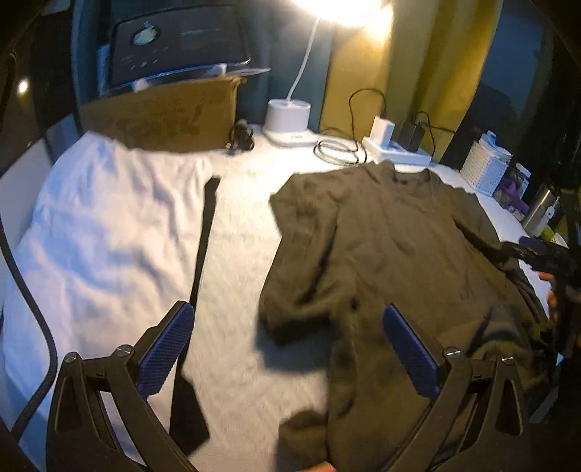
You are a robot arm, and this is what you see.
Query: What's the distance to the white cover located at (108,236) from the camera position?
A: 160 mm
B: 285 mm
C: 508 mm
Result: A
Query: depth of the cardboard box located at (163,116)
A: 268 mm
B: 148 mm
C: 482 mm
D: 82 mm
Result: A
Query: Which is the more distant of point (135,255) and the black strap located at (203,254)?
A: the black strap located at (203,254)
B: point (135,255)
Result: A
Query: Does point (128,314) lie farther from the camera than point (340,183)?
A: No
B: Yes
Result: A
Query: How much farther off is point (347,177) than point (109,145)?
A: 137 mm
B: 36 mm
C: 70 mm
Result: A
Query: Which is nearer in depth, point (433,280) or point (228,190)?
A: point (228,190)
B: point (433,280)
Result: B
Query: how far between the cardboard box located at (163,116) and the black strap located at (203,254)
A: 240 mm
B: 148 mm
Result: A
